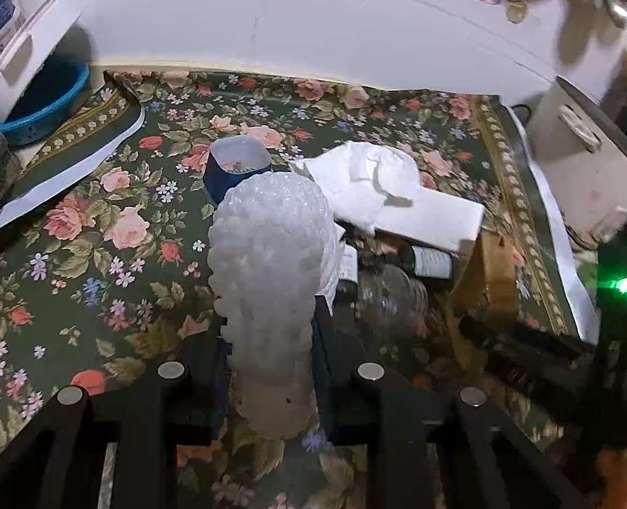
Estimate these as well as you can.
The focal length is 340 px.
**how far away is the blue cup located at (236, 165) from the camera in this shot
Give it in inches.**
11.6in.

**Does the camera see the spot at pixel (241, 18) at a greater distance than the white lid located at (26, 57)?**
Yep.

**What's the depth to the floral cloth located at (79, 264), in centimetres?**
23.9cm.

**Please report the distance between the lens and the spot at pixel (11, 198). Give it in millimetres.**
215mm.

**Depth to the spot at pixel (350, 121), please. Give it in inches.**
18.3in.

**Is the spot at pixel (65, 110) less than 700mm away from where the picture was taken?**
Yep.

